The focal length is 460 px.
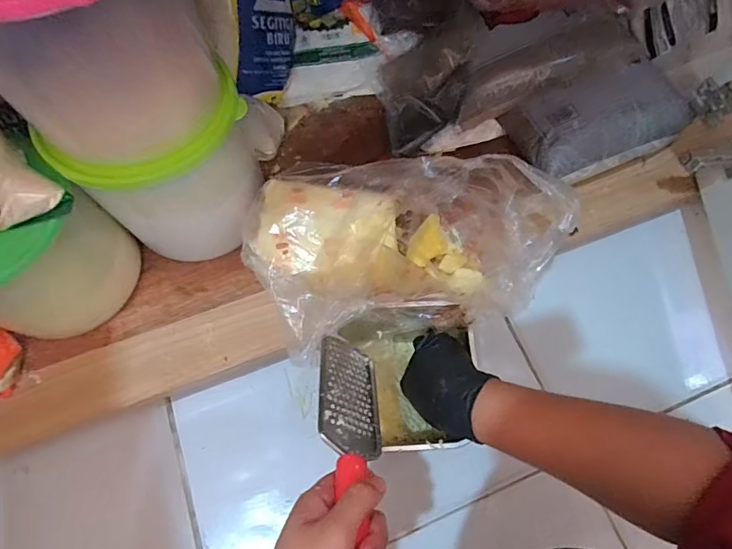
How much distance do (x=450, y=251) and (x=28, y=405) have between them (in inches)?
17.63

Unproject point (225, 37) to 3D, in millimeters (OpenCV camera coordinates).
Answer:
(-149, -254, 502)

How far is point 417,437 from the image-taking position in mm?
471

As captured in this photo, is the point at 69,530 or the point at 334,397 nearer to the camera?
the point at 334,397

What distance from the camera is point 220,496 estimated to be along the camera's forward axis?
1.645ft

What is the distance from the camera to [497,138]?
0.571m

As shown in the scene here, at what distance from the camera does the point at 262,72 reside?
53.9 cm

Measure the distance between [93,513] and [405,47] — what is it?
0.627 m

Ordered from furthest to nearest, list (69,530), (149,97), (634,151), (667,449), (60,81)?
(634,151)
(69,530)
(149,97)
(60,81)
(667,449)

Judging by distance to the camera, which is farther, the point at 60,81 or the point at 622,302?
the point at 622,302

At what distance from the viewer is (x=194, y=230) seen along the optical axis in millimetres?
463

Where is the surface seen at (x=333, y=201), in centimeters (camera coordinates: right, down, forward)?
(-3.1, -7.1, 45.0)

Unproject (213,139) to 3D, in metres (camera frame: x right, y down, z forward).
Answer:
(-0.126, -0.113, 0.393)

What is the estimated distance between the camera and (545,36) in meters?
0.526

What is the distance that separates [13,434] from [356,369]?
13.64 inches

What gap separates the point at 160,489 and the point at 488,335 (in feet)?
1.302

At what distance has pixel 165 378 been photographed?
1.545 ft

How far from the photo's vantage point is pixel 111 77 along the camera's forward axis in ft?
1.099

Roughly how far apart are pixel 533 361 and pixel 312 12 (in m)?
0.511

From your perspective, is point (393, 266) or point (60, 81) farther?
point (393, 266)

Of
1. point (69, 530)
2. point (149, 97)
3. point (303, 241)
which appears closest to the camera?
point (149, 97)

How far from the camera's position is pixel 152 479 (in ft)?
1.632

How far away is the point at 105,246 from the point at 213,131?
16.5 centimetres
